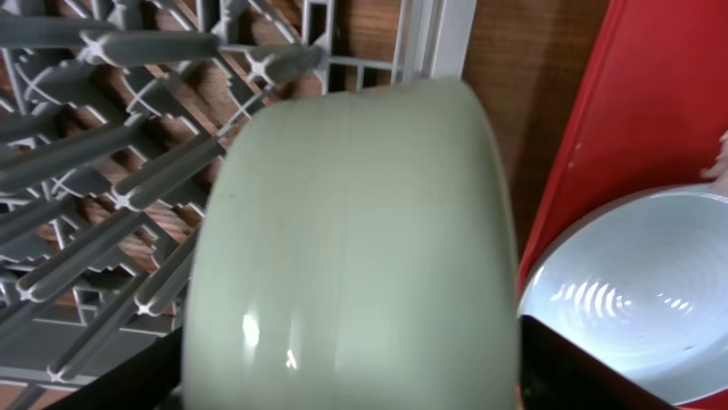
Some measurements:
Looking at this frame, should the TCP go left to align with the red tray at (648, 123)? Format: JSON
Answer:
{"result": false}
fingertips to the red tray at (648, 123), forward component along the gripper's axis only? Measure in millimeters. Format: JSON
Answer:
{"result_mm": 135}
